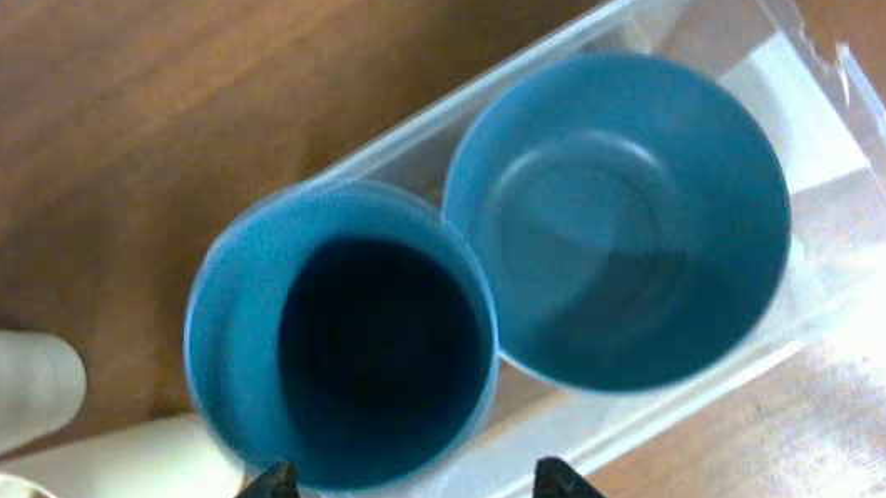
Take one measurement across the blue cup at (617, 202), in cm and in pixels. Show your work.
Real size ≈ 16.3 cm
Edges: (558, 63), (690, 374)
Size in the image = √((690 - 558)² + (374 - 63)²) = 338 px
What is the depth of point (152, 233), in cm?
37.2
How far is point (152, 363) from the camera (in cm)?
36.9
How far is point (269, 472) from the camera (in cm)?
8.5
